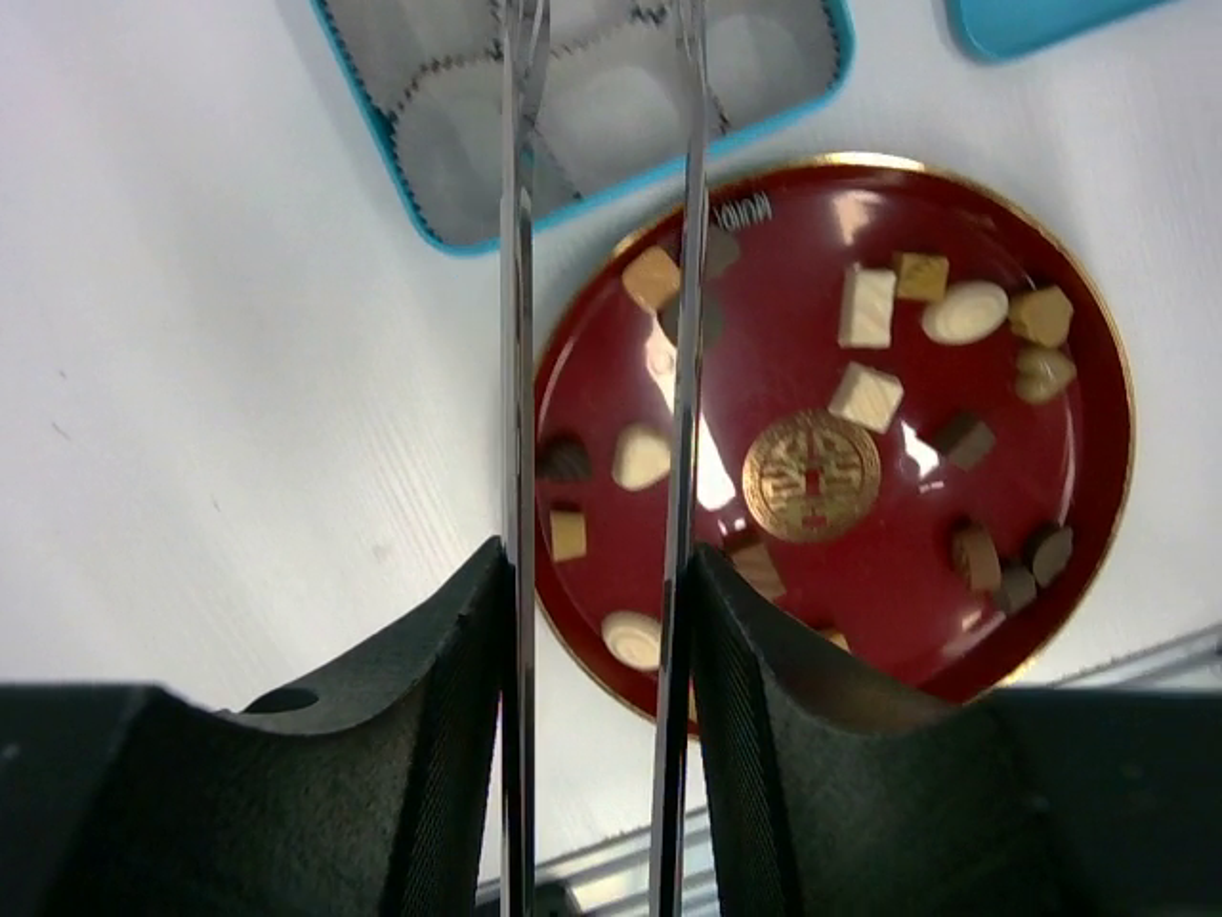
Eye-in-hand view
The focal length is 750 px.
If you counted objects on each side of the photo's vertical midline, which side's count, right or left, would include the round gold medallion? right
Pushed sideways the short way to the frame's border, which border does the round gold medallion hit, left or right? right
